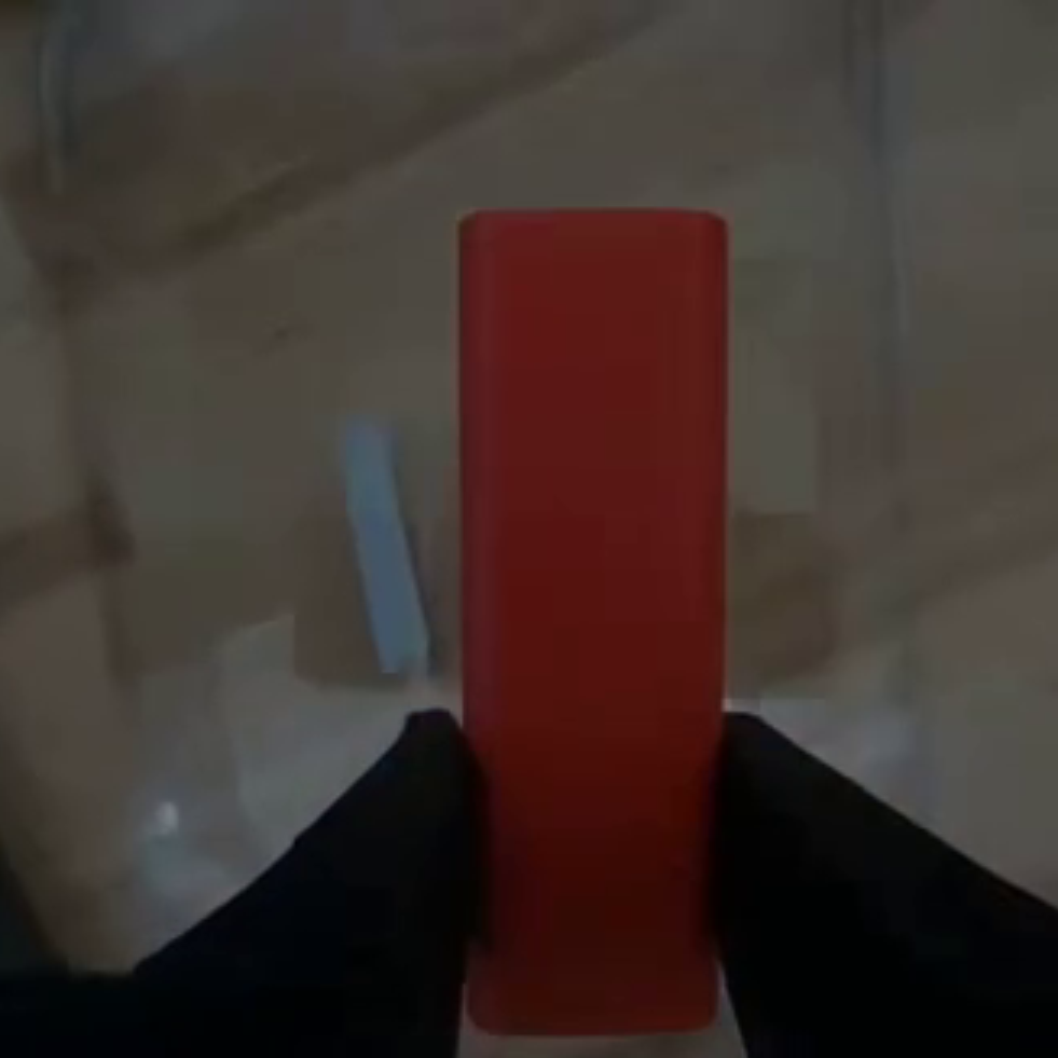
Any idea how wide the red bar is? -> 2.3 cm, roughly.
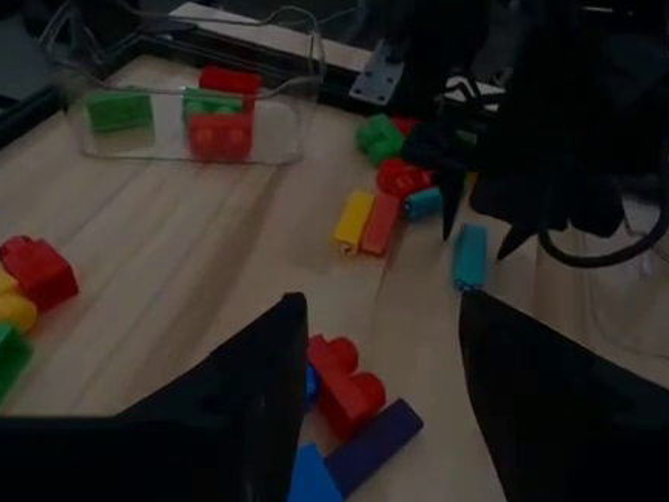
Any idea how wide the red two-stud block at (219, 130) is? -> 6.2 cm, roughly.
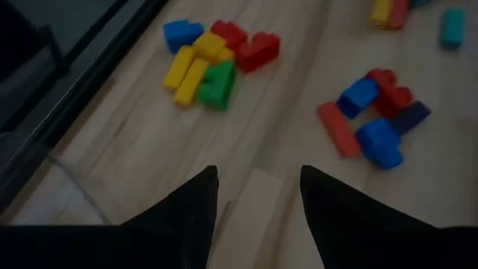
Any idea how wide the red block at (332, 118) is? -> 2.7 cm, roughly.
